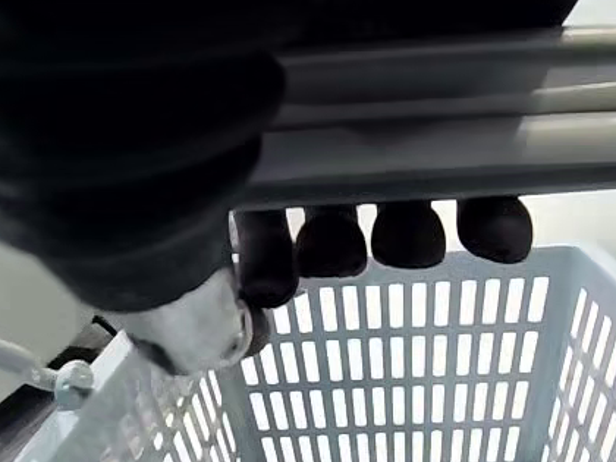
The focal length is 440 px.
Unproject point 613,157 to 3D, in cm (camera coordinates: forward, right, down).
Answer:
(6.6, 4.7, -1.1)

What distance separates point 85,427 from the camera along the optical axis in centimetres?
16.7

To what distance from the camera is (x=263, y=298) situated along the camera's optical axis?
111 millimetres

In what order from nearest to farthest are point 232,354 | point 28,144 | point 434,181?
point 28,144 → point 434,181 → point 232,354

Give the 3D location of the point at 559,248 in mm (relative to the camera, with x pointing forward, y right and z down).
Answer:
(258, 150, 10)

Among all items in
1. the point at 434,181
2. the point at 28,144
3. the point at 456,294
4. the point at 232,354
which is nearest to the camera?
the point at 28,144

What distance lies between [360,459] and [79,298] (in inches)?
12.95

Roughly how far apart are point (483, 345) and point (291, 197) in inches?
10.46

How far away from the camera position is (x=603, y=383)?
9.00 inches

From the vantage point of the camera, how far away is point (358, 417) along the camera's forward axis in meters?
0.331

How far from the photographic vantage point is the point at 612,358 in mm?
220

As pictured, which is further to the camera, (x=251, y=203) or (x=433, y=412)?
(x=433, y=412)

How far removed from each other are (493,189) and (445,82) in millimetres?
19

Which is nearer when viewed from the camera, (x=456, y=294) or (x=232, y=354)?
(x=232, y=354)

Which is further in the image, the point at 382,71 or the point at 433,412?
the point at 433,412

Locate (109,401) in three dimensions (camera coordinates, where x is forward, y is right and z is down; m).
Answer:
(0.184, -0.080, 0.069)

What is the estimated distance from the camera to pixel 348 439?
0.339 metres

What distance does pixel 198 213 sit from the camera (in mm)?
61

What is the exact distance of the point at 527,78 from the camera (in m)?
0.067

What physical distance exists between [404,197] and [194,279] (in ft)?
0.120

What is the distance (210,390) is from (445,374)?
16.1 cm

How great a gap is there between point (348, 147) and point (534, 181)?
30mm

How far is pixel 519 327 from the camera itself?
0.285 meters
